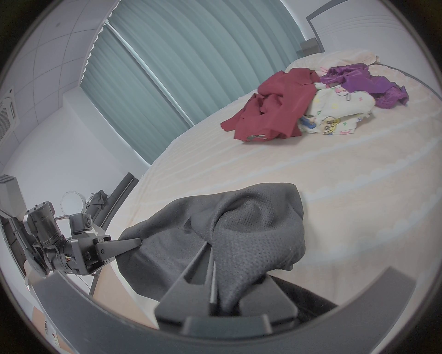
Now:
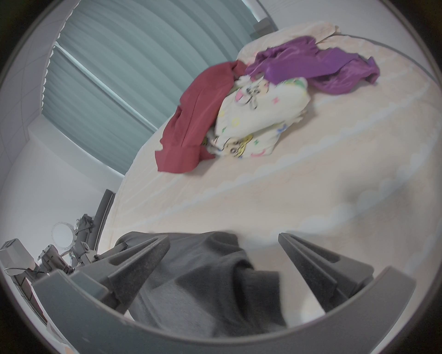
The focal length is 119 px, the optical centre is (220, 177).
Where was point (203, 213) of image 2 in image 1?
[310, 168]
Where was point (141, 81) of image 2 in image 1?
[188, 75]
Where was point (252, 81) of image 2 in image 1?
[327, 87]
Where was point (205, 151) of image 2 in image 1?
[296, 127]
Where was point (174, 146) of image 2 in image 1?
[286, 111]
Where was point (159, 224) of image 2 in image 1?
[240, 186]
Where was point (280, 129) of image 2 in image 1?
[359, 118]
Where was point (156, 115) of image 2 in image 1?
[195, 111]
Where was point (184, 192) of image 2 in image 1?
[275, 157]
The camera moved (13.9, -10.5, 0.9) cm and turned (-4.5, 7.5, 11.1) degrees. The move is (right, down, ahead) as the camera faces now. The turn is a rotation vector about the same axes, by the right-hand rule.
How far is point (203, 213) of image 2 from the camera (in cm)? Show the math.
In image 1: (310, 168)
Lens distortion: too large to triangulate
Depth by eye: about 16.9 cm
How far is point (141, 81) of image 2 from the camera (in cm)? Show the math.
In image 1: (188, 75)
Lens distortion: too large to triangulate
Depth by eye: about 97.3 cm
